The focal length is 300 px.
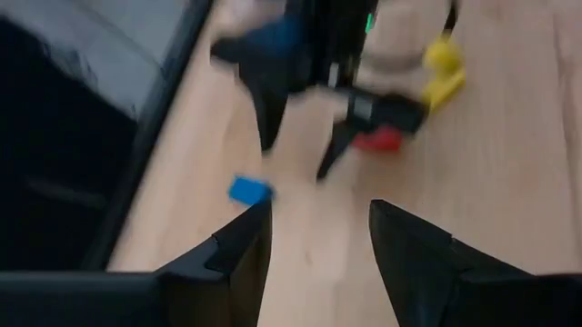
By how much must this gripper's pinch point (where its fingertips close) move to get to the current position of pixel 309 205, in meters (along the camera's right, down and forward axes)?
(0.008, 0.024, 0.219)

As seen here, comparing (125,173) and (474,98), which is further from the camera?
(125,173)

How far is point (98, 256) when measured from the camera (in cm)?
37.4

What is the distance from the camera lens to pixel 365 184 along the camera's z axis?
1.043ft

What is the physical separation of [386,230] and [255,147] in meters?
0.305

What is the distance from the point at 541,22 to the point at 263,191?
36.2cm

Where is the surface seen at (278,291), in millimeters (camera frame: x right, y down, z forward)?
(-15, 129, 304)

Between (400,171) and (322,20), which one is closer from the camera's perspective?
(322,20)

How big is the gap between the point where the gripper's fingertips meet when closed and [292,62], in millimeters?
113

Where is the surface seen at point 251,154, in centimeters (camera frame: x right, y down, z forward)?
(-5.4, -1.5, 37.9)

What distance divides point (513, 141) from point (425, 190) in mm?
98

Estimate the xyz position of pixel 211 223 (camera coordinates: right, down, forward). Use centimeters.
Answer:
(-10.0, 7.0, 35.9)

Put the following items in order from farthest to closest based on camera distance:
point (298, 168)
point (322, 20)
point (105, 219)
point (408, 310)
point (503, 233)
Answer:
1. point (105, 219)
2. point (298, 168)
3. point (503, 233)
4. point (322, 20)
5. point (408, 310)

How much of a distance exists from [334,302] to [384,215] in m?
0.225

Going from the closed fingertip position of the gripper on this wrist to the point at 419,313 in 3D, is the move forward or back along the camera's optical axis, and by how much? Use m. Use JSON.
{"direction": "back", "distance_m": 0.037}

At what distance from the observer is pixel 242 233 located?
0.253ft

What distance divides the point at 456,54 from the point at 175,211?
0.389 metres

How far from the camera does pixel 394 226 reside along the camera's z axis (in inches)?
3.29

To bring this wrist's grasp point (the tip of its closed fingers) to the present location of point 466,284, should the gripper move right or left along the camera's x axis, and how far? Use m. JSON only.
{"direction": "right", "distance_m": 0.022}

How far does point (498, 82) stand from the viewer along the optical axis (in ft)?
1.030

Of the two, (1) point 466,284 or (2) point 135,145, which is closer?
(1) point 466,284

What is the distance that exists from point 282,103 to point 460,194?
0.637 feet

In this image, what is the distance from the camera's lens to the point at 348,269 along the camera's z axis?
0.291 meters

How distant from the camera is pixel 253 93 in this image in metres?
0.257

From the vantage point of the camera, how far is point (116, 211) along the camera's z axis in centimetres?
39.4

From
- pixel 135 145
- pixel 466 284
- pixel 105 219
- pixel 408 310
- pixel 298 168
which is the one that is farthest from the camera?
pixel 135 145

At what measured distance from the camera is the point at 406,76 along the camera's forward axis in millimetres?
351
